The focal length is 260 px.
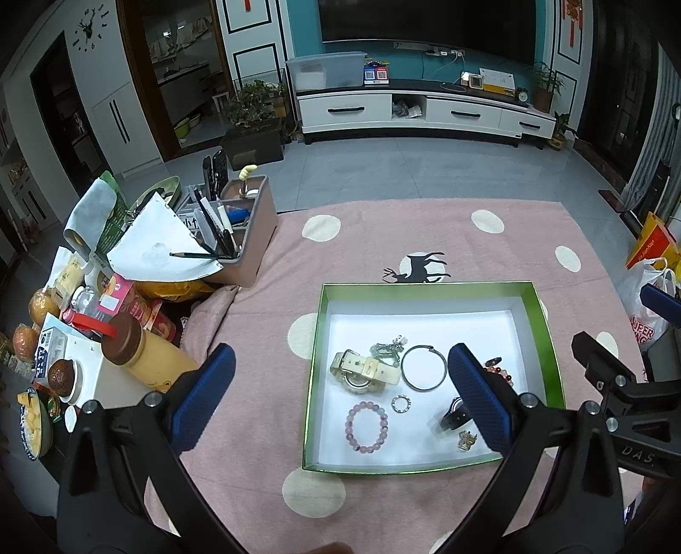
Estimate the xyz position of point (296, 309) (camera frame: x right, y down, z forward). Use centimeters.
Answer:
(-6.4, 5.6, 37.0)

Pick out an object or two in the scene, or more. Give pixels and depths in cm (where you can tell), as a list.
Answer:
- small ring (401, 403)
- pale purple bead bracelet (367, 426)
- thin metal bangle (424, 367)
- green-rimmed box (546, 343): 23.0 cm
- pink dotted cloth (383, 239): 44.3 cm

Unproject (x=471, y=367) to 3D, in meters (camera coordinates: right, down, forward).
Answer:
(0.051, 0.038, 0.087)

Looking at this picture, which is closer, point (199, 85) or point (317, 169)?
point (317, 169)

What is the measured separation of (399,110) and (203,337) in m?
1.770

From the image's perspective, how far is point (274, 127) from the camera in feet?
4.676

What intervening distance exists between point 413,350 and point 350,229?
9.50 inches

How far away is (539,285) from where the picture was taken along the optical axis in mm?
350

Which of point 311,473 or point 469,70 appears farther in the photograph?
point 469,70

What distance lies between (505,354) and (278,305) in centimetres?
33.1

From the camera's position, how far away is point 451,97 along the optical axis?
1346mm

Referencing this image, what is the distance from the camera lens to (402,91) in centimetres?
135.0

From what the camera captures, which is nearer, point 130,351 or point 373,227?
point 130,351

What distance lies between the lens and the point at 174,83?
1.892 meters

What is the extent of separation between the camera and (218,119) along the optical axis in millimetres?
2558

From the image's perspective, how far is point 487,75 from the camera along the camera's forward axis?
1363 millimetres

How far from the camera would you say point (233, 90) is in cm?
151.7

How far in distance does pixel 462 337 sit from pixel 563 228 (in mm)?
407
